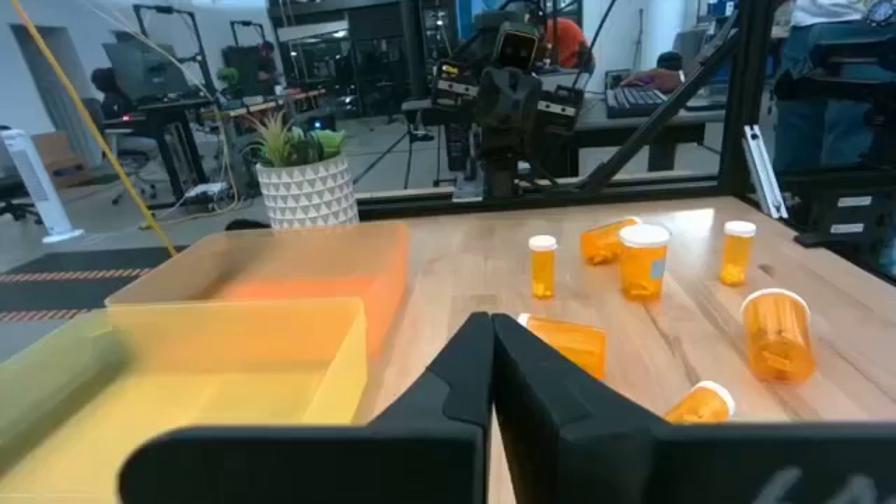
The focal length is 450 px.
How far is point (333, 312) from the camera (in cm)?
36.7
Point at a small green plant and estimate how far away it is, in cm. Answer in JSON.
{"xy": [287, 147], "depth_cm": 61.9}
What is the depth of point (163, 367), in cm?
40.5
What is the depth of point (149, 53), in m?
3.785
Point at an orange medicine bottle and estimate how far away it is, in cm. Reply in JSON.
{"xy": [738, 230], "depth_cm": 43.2}
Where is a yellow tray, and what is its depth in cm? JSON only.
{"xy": [116, 382], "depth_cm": 39.6}
